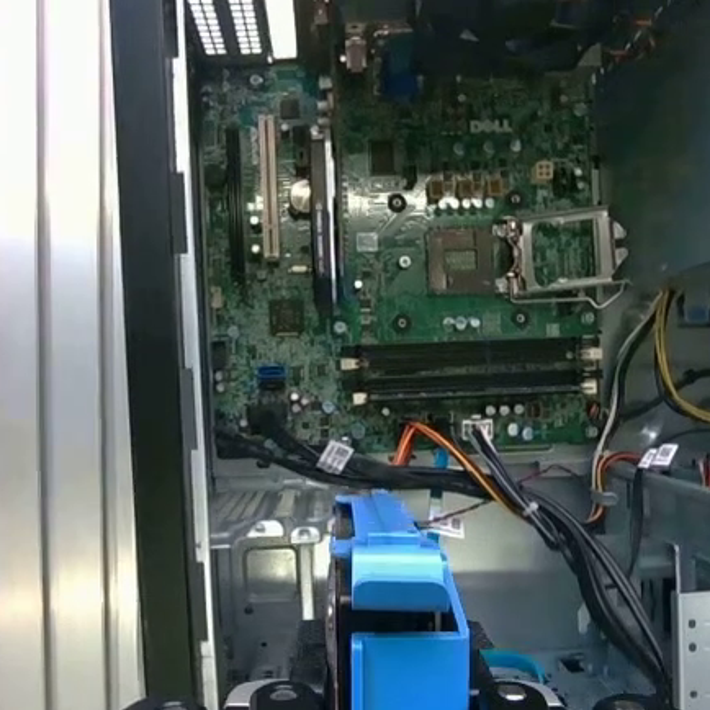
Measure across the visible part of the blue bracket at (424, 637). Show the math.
Physical size: about 2.2 cm
Opposite edges: (350, 644), (469, 634)
Size in the image = sqrt((469 - 350)^2 + (644 - 634)^2) = 119 px
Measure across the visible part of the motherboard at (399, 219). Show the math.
Physical size: about 21.1 cm
Opposite edges: (398, 99), (402, 429)
Size in the image = sqrt((402 - 398)^2 + (429 - 99)^2) = 330 px
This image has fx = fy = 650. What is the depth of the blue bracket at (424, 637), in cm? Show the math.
Distance = focal length * physical size / size in the image = 650 * 2.2 / 119 = 12.0 cm
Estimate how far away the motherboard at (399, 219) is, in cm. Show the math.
Distance = focal length * physical size / size in the image = 650 * 21.1 / 330 = 41.6 cm
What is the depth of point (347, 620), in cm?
12.3
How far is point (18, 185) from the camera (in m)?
0.423
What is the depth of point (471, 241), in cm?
41.1
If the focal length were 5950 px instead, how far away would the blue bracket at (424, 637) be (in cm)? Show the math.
Distance = focal length * physical size / size in the image = 5950 * 2.2 / 119 = 110.0 cm
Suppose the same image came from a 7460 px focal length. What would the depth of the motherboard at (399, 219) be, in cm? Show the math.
Distance = focal length * physical size / size in the image = 7460 * 21.1 / 330 = 477.0 cm
